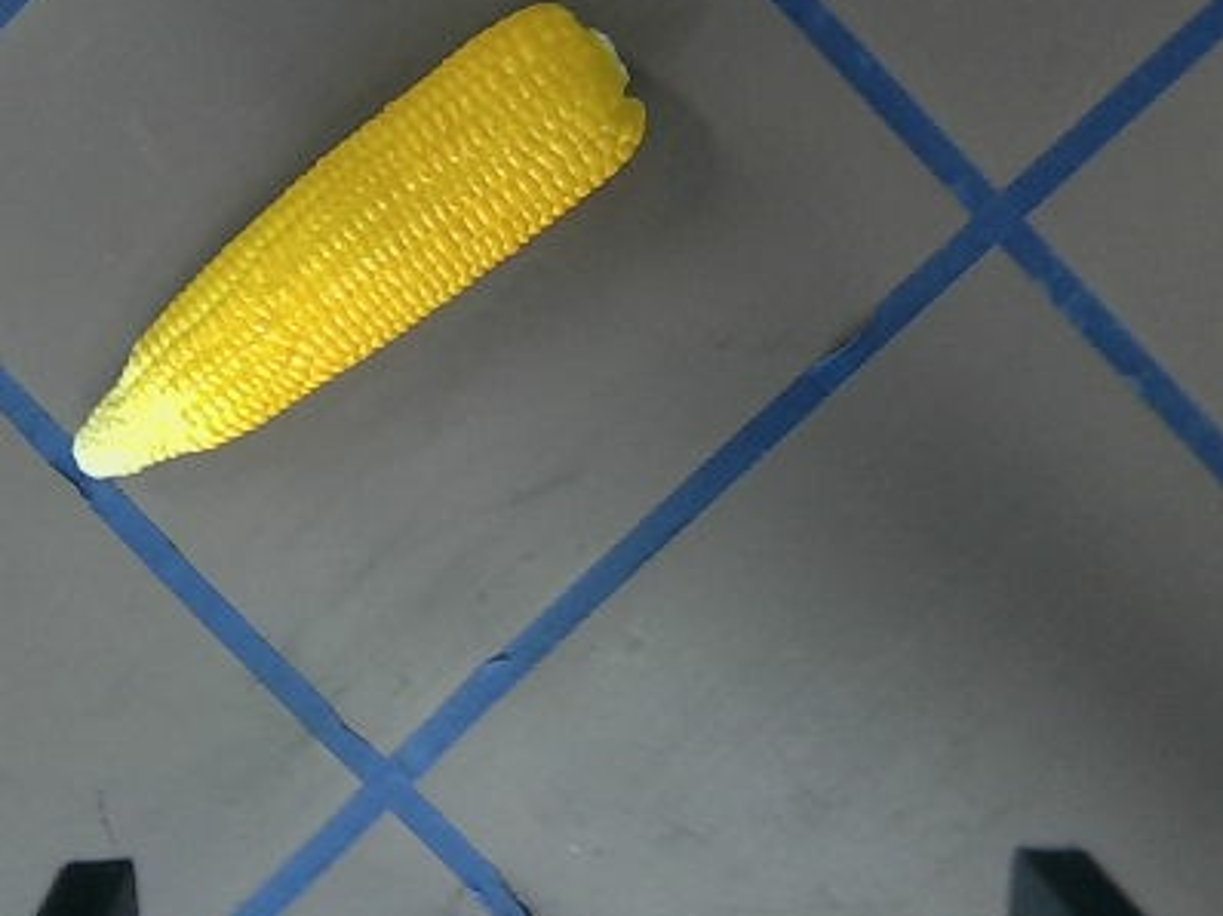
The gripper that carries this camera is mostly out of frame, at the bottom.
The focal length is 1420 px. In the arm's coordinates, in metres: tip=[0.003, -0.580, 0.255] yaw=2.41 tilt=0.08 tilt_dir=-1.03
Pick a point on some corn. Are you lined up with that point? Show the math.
Corn: at (520, 124)
Going straight down, the gripper lands at: (563, 506)
Error right in the picture ≈ -0.010 m
Error up in the picture ≈ 0.104 m
Picture right, in the arm's axes = (cos(yaw), sin(yaw)) = (cos(2.41), sin(2.41)) = (-0.744, 0.668)
Picture up, in the arm's axes = (-sin(yaw), cos(yaw)) = (-0.668, -0.744)
Move = error right × picture right + error up × picture up = -0.010 × (-0.744, 0.668) + 0.104 × (-0.668, -0.744) = (-0.062, -0.084) m
New position = tip + move = (0.003, -0.580) + (-0.062, -0.084) = (-0.059, -0.664) m
Distance to move = √((-0.062)² + (-0.084)²) = 0.104 m
Lined up (within 0.02 m)? 0.104 ≥ 0.02, so no
